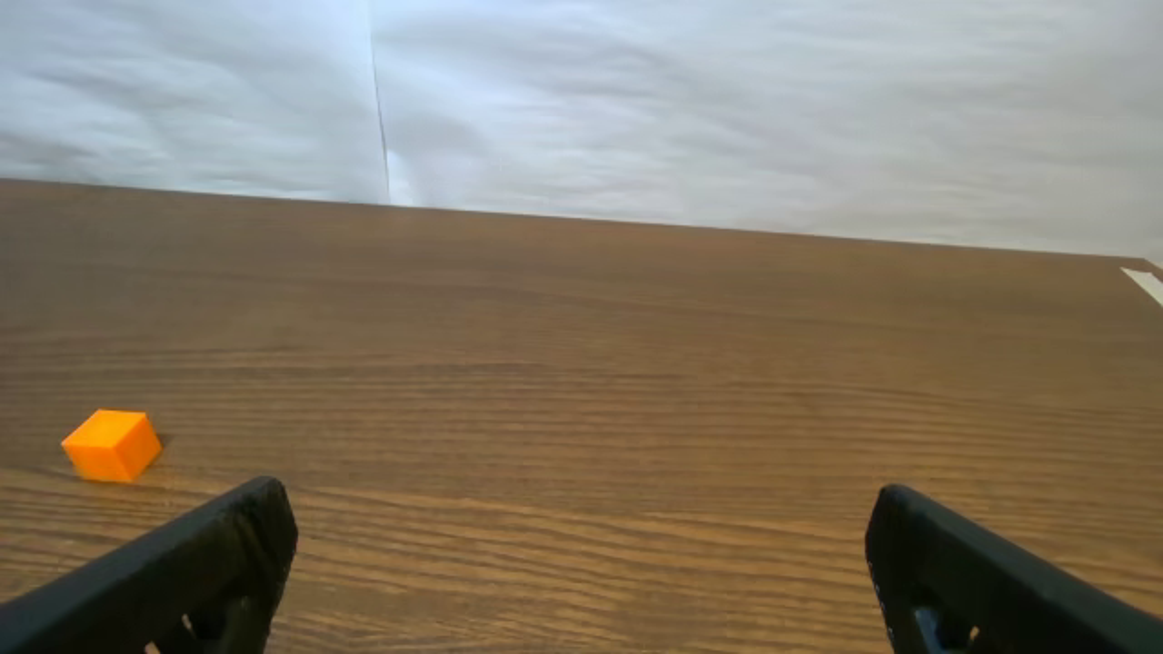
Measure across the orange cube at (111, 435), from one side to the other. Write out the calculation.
True size ≈ 3.6 cm
Edge pixels: (110, 480), (113, 411)
Size in the image = √((113 − 110)² + (480 − 411)²) = 69 px
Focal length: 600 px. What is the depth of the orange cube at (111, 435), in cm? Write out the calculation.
Depth = focal length × true size / size in the image = 600 × 3.6 / 69 = 31.3 cm
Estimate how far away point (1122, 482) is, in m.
0.350
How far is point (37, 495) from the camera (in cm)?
30.5
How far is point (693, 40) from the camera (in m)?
0.537
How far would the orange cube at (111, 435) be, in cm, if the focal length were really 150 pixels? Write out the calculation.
Depth = focal length × true size / size in the image = 150 × 3.6 / 69 = 7.8 cm
